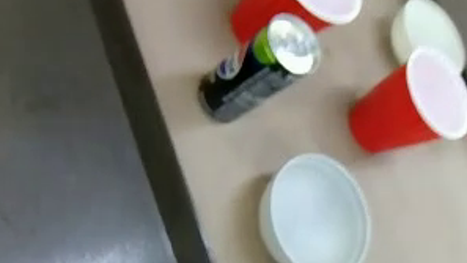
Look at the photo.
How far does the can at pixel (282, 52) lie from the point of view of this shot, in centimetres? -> 42.7 centimetres
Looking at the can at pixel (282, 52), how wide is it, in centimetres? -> 4.7 centimetres
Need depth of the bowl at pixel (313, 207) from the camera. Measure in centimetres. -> 51.6 centimetres
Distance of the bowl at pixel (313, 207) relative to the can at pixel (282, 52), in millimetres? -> 153 millimetres
